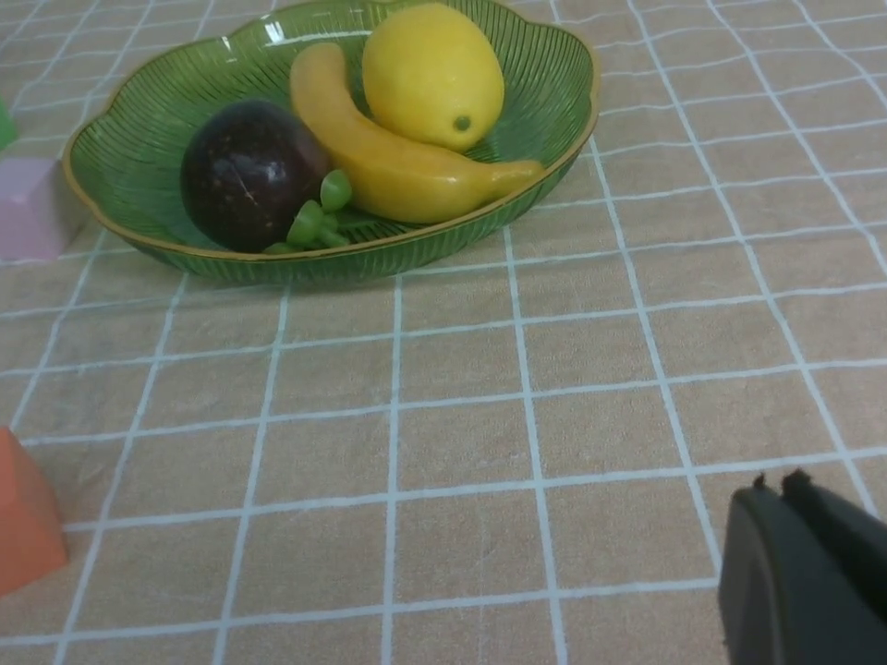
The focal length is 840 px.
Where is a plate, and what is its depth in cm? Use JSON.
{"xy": [122, 157], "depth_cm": 41.8}
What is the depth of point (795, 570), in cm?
8.8
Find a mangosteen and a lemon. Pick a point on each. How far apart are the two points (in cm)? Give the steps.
Mangosteen: pixel (248, 173), depth ~ 33.5 cm
Lemon: pixel (432, 74), depth ~ 36.6 cm
Gap across the image ~ 8.8 cm
Depth gap = 36.6 - 33.5 = 3.1 cm
Distance = sqrt(gap across the image**2 + depth gap**2) = sqrt(8.8**2 + 3.1**2) = 9.3 cm
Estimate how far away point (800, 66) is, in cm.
45.0
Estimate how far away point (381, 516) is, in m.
0.268
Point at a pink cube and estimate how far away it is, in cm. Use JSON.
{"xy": [15, 208], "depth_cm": 37.5}
